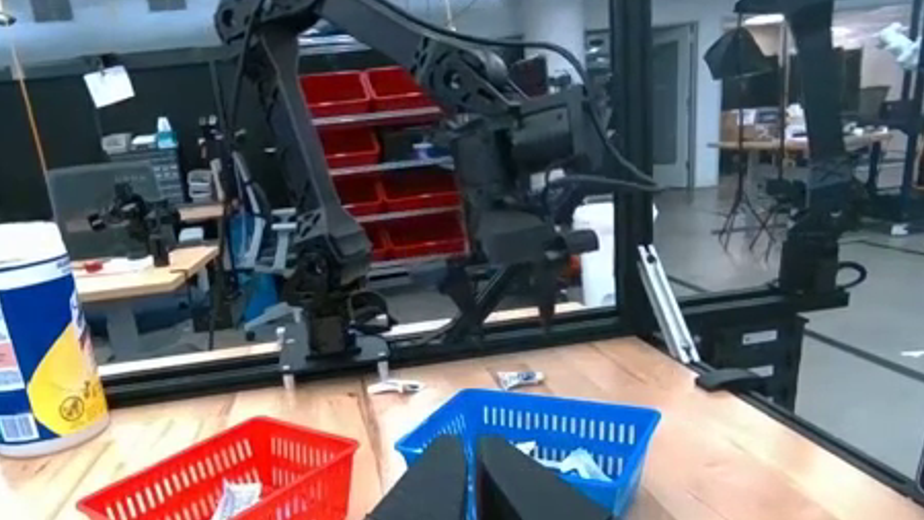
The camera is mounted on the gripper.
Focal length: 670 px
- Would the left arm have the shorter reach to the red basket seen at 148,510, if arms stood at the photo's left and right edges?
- yes
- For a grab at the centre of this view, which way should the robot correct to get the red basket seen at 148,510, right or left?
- left
